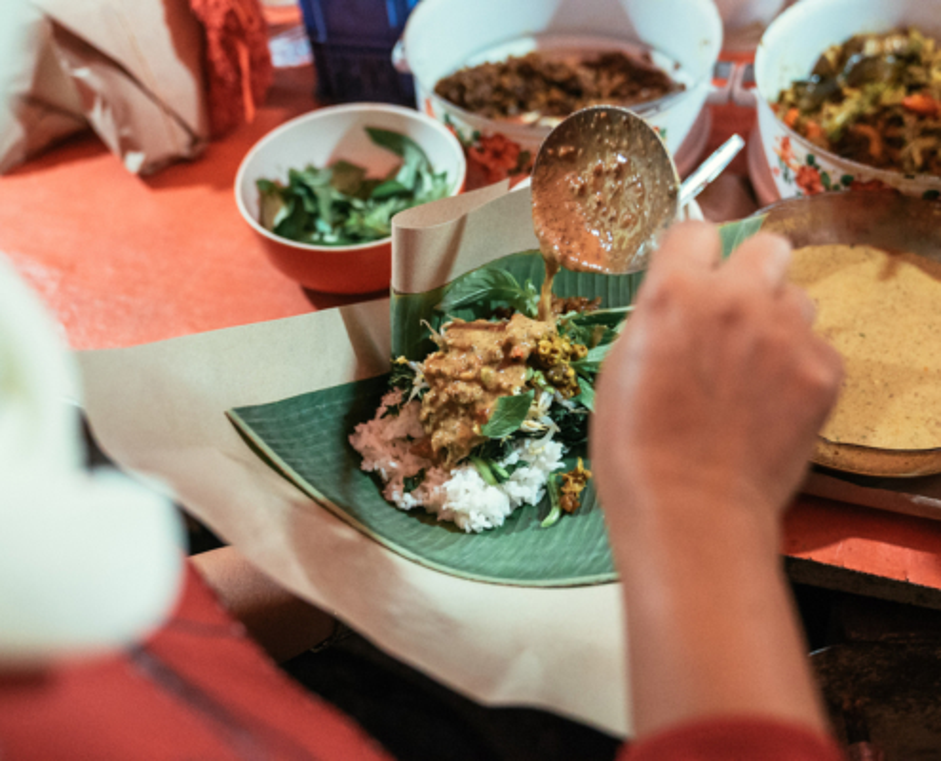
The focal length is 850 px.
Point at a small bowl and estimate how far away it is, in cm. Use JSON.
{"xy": [326, 151], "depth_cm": 56.8}
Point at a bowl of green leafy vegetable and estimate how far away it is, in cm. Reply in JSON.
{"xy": [345, 189], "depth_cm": 55.8}
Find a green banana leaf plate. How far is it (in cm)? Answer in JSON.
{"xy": [415, 531], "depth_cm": 41.1}
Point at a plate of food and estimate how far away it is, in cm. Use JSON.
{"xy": [468, 427], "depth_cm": 40.9}
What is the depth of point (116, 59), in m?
0.555
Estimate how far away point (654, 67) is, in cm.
58.8
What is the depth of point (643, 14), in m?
0.586
